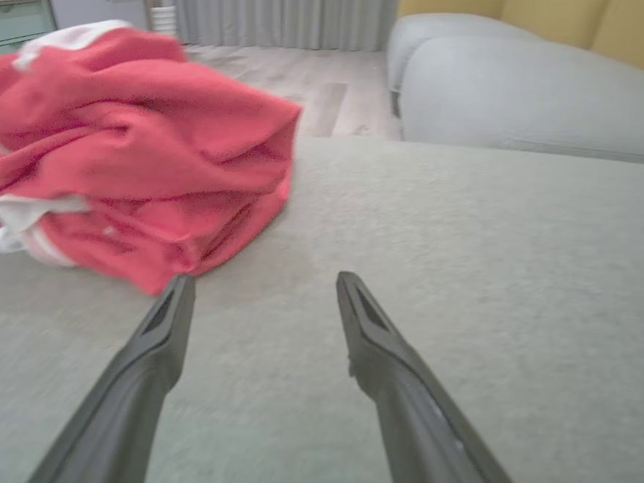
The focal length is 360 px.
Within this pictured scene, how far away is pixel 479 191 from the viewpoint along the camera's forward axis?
29.7 cm

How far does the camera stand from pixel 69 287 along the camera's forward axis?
0.618 ft

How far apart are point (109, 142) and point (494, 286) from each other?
20.9cm

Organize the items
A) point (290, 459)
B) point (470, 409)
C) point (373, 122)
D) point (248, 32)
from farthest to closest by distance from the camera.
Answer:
point (248, 32) > point (373, 122) > point (470, 409) > point (290, 459)

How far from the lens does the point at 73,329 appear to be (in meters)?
0.165

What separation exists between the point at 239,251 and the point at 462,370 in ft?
0.439

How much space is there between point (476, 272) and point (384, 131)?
1446 mm

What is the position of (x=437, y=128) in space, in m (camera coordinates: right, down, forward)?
(0.232, -0.229, 0.784)

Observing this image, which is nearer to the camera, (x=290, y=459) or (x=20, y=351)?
(x=290, y=459)

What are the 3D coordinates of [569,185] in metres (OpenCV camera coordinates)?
(0.195, -0.044, 0.315)

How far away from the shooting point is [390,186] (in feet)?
0.972

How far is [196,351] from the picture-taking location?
6.33 inches

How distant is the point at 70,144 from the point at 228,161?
0.080 m

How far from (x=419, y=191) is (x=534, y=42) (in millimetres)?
1180

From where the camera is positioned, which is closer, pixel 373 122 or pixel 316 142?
pixel 316 142

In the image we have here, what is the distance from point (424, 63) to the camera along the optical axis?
3.923 feet

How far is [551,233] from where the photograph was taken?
0.251m

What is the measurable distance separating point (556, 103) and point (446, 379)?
63.0 centimetres

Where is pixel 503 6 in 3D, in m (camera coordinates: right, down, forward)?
(1.089, -1.421, 2.361)

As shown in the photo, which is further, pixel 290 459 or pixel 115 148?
pixel 115 148

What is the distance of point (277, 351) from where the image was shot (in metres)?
0.164

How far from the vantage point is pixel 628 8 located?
123.5 cm

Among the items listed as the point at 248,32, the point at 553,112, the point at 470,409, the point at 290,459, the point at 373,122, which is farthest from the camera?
the point at 248,32
